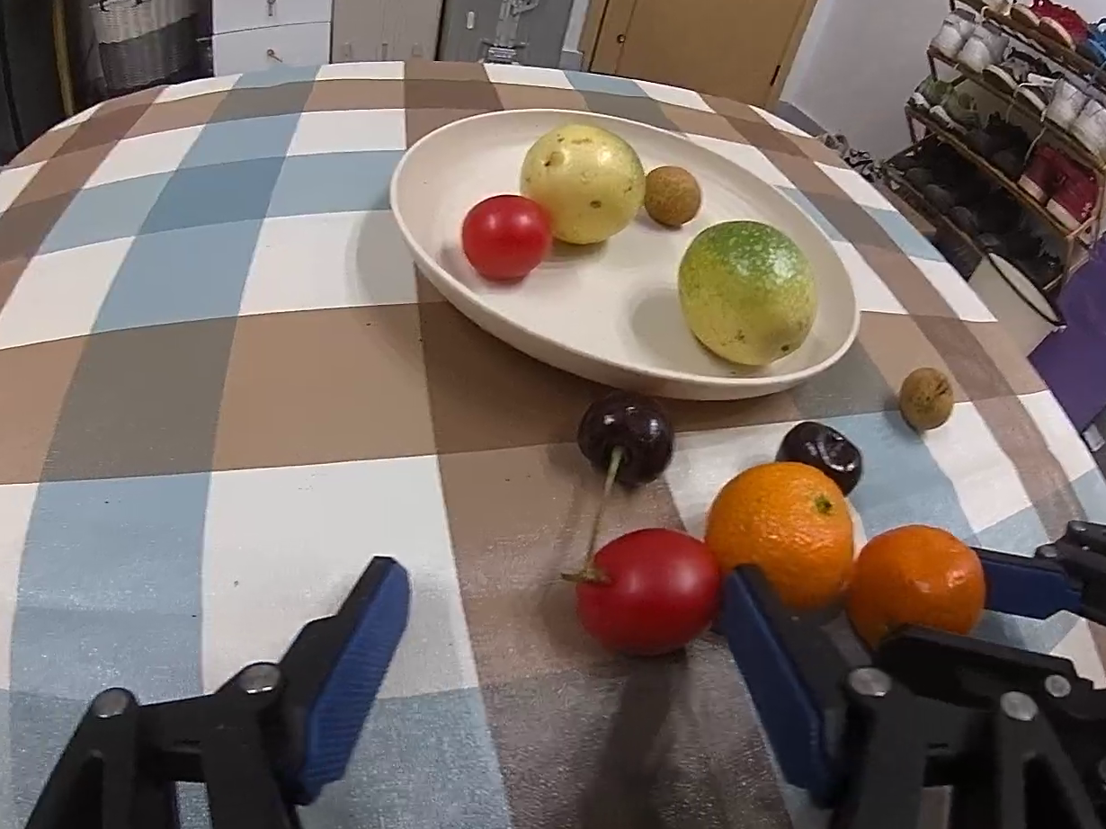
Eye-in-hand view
To shift a zoomed-in viewing window from the slightly orange at (781, 514) over to the red tomato at (506, 231), would the window move right or left?
Answer: Left
If the red tomato at (506, 231) were moved to exactly where the slightly orange at (781, 514) is, would it look bigger in the photo?
Answer: Yes
If a depth cutoff kept only the closer of the slightly orange at (781, 514) and the red tomato at (506, 231), would the slightly orange at (781, 514) be kept?
Answer: Yes
Working rightmost-first in the camera view, which should be grasped before the other, the red tomato at (506, 231) or the slightly orange at (781, 514)?
Answer: The slightly orange
